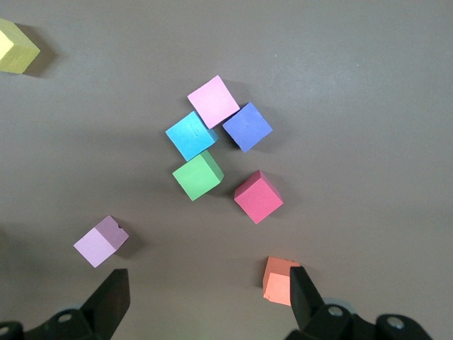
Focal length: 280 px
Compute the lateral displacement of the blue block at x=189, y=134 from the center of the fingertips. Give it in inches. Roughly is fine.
left 2
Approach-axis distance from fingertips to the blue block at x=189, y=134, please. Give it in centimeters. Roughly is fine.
30
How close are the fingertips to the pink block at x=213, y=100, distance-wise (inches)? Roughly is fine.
13
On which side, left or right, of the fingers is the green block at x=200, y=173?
left
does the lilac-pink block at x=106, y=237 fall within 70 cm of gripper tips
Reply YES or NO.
YES
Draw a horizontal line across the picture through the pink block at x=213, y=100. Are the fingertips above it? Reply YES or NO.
NO
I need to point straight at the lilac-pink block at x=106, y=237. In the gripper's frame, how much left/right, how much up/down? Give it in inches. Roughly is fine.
left 8; down 4
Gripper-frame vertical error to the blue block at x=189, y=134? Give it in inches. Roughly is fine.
up 3
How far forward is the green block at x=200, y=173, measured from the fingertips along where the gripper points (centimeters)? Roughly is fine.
30
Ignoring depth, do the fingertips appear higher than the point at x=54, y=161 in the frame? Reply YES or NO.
NO
